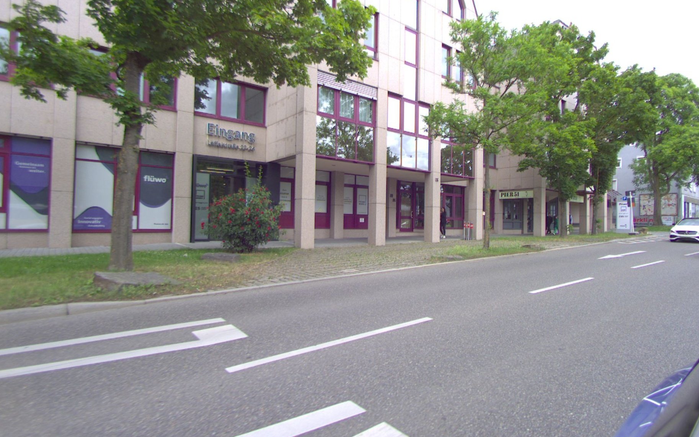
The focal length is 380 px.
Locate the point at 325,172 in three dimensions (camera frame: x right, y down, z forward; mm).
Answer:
(-1203, -2268, 19302)

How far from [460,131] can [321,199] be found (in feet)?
24.2

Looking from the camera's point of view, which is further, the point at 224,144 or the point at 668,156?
the point at 668,156

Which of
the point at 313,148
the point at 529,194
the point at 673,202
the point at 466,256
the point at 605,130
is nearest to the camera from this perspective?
the point at 466,256

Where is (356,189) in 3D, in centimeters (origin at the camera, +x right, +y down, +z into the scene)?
(36, -151, 2046)

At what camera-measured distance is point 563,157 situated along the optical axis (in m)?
22.6

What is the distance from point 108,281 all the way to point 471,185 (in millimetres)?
18911

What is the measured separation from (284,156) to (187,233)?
4.74m

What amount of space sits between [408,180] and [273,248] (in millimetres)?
12420

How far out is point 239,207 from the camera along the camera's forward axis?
1151 cm

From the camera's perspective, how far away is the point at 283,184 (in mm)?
17871

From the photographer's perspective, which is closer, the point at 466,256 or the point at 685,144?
the point at 466,256

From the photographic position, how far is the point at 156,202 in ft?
47.9

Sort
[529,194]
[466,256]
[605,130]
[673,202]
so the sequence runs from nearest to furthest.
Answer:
[466,256] < [605,130] < [529,194] < [673,202]

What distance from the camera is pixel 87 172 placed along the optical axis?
43.6 ft

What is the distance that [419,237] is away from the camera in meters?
20.3

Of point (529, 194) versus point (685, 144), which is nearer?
point (529, 194)

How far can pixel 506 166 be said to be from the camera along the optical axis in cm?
2782

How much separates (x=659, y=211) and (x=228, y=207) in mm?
43778

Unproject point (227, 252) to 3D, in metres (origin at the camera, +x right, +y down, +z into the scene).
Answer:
(-3.82, 1.03, 11.93)

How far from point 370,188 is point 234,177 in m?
7.52

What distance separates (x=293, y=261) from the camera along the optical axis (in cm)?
1089

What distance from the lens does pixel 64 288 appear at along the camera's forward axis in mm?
6116
